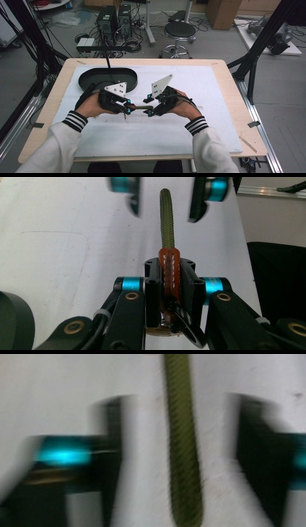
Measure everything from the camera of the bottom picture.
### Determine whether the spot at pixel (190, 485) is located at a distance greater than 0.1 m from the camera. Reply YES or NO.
NO

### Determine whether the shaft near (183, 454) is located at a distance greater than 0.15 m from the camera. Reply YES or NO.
NO

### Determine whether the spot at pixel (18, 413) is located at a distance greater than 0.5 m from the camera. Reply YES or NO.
NO

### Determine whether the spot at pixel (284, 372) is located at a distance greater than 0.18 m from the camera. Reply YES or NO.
YES

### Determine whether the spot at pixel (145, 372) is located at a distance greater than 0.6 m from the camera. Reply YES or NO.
NO

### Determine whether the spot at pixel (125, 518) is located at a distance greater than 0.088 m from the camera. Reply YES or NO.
YES

